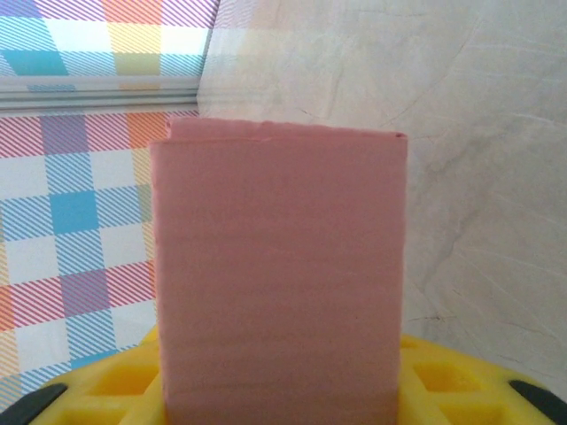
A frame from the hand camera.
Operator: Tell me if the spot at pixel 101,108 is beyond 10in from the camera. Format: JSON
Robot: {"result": true}
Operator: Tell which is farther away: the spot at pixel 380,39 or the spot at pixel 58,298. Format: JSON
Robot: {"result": "spot at pixel 58,298"}
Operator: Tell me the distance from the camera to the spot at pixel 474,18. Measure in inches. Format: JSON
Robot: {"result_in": 5.9}
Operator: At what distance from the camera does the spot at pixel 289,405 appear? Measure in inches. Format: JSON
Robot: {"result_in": 2.4}
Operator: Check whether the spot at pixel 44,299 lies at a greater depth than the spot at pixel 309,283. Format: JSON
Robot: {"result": true}
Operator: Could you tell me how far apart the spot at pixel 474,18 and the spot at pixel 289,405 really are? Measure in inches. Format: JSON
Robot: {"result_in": 6.7}
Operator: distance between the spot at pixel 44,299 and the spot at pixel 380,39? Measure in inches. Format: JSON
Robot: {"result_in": 30.9}
